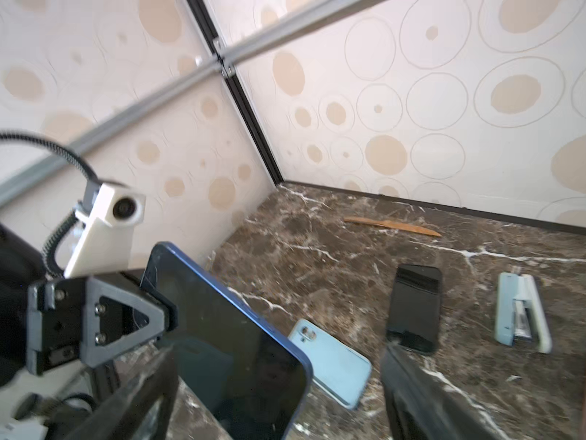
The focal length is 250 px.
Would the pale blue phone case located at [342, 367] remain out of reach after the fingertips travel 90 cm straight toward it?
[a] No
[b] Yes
[a] No
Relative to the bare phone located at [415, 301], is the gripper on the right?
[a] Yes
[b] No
[b] No
